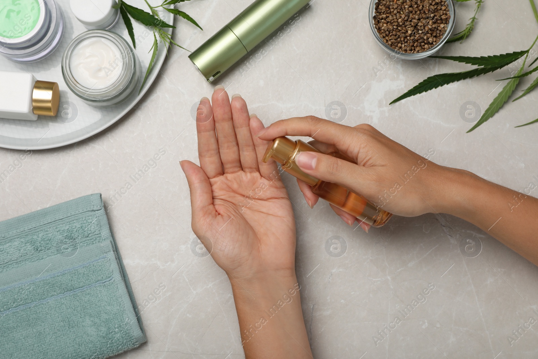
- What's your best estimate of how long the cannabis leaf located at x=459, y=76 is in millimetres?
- 145 mm or so.
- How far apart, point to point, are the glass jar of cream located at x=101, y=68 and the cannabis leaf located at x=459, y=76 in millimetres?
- That's roughly 339 mm.
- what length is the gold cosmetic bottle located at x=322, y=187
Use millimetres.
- Somewhere around 118 mm.
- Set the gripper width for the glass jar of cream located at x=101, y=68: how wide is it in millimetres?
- I'd estimate 72 mm.
